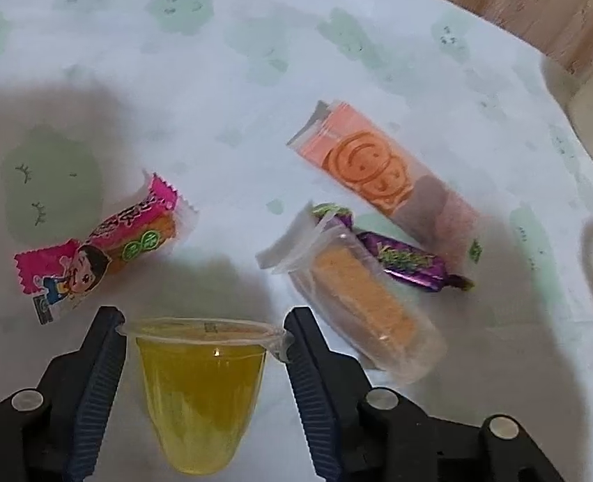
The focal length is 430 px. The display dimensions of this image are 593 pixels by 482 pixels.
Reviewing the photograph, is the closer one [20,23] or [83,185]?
[83,185]

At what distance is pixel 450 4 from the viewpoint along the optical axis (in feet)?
1.124

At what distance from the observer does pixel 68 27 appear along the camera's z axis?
0.672 feet

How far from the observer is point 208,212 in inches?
7.02

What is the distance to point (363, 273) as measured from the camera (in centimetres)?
17.4

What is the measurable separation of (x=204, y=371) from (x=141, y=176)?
104mm

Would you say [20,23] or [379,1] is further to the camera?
[379,1]

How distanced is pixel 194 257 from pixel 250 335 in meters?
0.067

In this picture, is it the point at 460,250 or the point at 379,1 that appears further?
the point at 379,1

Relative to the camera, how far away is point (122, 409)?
0.424ft

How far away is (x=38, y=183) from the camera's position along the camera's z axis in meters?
0.155

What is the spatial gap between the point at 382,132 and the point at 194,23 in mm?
135

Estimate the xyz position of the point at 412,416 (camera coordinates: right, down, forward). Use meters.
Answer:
(0.025, 0.036, 0.081)

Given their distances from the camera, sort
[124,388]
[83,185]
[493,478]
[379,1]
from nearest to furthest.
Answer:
[493,478] → [124,388] → [83,185] → [379,1]

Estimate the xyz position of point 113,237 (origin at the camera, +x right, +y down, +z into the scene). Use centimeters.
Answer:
(-6.4, -0.1, 14.3)

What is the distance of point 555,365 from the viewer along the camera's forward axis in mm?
211

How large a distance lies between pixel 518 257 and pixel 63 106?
0.877ft

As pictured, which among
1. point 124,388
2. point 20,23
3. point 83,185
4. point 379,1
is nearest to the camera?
point 124,388

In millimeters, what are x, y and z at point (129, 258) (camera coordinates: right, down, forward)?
(-60, 7, 148)

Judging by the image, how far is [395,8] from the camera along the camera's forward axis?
0.325 meters

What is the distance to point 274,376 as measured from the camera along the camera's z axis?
15.5 cm

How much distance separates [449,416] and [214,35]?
244 mm

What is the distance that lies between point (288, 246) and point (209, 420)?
3.63 inches
